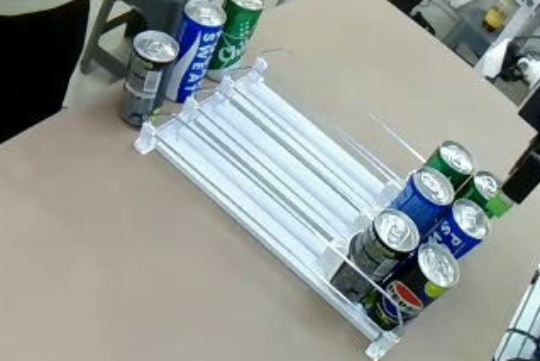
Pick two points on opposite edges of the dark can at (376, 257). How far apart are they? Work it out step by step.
True size ≈ 5.3 cm
Endpoints: (355, 236), (390, 271)
Size in pixels = √((390 − 355)² + (271 − 236)²) = 49 px
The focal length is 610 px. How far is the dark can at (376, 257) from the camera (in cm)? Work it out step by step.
Depth = focal length × true size ÷ size in pixels = 610 × 5.3 ÷ 49 = 66.0 cm
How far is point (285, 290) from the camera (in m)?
0.681
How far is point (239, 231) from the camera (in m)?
0.698
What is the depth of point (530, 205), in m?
0.941
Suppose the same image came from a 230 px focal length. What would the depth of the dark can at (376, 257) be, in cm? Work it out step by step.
Depth = focal length × true size ÷ size in pixels = 230 × 5.3 ÷ 49 = 24.9 cm
